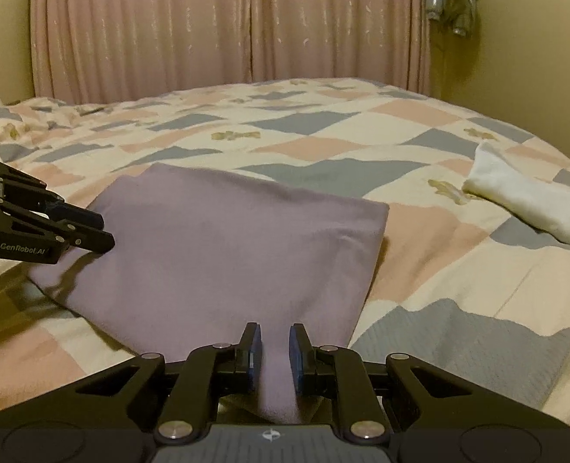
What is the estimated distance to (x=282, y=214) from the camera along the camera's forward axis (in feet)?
0.78

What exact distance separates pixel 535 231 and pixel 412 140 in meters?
0.28

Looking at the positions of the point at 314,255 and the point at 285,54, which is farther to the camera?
the point at 285,54

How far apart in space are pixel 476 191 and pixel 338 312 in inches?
9.70

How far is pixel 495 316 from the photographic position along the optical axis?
0.16 meters

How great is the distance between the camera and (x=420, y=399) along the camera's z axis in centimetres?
6.1

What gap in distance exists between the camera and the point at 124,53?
1587 mm

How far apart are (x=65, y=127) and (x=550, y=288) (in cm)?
121.5

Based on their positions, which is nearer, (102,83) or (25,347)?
(25,347)

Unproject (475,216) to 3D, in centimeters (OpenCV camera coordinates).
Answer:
(18.0, -1.8, 26.5)

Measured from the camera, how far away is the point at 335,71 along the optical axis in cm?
184.7

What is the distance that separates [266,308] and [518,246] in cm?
23.7

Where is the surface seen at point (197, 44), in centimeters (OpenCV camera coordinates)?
(-51.0, -114.5, 166.0)

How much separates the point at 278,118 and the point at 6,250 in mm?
550

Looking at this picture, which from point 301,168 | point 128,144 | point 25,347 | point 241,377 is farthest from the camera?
point 128,144

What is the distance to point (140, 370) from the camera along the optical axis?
7.3 centimetres

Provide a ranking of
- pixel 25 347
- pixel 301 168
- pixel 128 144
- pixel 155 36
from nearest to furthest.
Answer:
pixel 25 347 < pixel 301 168 < pixel 128 144 < pixel 155 36

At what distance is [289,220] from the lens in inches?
9.10

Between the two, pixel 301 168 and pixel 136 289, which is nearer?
pixel 136 289

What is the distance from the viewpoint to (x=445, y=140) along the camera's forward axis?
1.650 feet

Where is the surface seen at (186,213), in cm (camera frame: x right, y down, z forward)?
(-7.7, -1.5, 24.3)

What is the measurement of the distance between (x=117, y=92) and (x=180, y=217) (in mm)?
1971

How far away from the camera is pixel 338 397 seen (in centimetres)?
6.6
